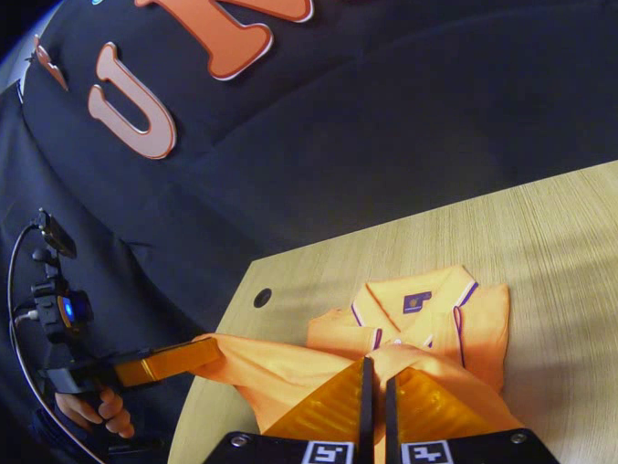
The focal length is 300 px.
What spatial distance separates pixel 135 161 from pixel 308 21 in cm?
58.4

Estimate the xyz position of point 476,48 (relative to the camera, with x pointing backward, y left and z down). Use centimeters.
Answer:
(-22.8, -17.1, -24.1)

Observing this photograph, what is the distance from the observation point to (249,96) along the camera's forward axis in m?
0.394

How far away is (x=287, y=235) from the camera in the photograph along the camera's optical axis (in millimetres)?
685

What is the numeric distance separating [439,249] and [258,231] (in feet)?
1.463

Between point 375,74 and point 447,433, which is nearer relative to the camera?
point 447,433

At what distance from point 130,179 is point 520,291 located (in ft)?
2.882

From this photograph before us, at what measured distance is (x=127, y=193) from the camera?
70.2 centimetres

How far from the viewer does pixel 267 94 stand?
15.08 inches

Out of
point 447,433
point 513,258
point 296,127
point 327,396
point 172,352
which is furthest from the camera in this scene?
point 296,127

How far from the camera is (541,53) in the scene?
0.620 feet

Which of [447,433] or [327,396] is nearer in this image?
[447,433]

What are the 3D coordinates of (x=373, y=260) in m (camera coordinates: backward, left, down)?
(-0.485, -0.109, 0.056)

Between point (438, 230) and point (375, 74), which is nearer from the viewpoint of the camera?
point (375, 74)

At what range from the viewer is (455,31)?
0.720ft

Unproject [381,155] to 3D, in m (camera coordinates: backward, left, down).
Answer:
(-0.416, -0.105, -0.131)

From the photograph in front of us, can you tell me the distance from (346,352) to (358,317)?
62mm

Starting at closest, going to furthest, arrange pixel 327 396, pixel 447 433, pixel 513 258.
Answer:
1. pixel 447 433
2. pixel 327 396
3. pixel 513 258

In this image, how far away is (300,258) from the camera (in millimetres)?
653

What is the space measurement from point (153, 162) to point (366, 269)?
55.8cm

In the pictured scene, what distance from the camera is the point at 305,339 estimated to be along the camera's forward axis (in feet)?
1.443

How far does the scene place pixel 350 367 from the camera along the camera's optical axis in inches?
5.15

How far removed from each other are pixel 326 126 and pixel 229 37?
0.217 m
